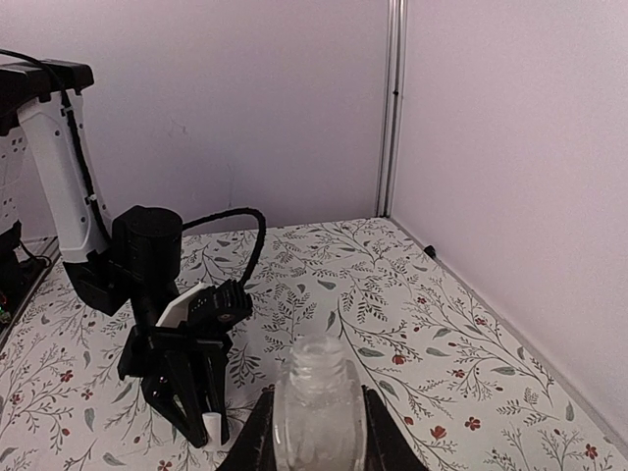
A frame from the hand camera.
Q1. For my depth test, please say which of the spot at (209, 259) and the spot at (164, 335) is the farther object. Answer in a sentence.
A1. From the camera's viewpoint, the farther of the spot at (209, 259) and the spot at (164, 335) is the spot at (209, 259).

Q2. distance camera the spot at (227, 270)
Answer in a sentence.
A2. The depth of the spot at (227, 270) is 0.525 m.

Q3. How far is the spot at (164, 335) located from the spot at (209, 259)? Answer in a sentence.
A3. Going straight from the spot at (164, 335) to the spot at (209, 259) covers 0.310 m.

Q4. Please tell me the depth of the spot at (189, 102) as seen from the camera. Answer in a sentence.
A4. The distance from the camera to the spot at (189, 102) is 0.588 m.

Q5. Is the gap between the camera and the spot at (224, 441) smaller than 0.4 m? Return a boolean.
A5. True

Q6. depth check: the spot at (294, 263) vs the spot at (496, 196), which is farther
Answer in a sentence.
A6. Of the spot at (294, 263) and the spot at (496, 196), the one farther from the camera is the spot at (294, 263).

